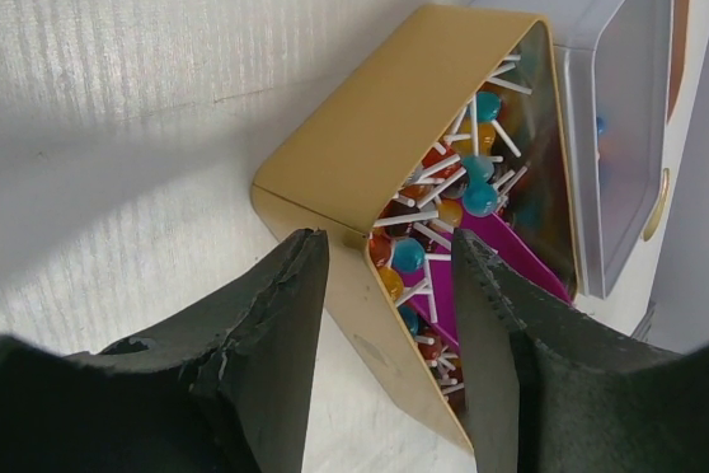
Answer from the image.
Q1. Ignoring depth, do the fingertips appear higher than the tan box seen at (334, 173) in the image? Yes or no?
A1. no

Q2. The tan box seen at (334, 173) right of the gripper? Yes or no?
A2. no

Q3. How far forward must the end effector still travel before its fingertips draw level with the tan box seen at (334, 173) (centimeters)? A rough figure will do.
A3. around 2 cm

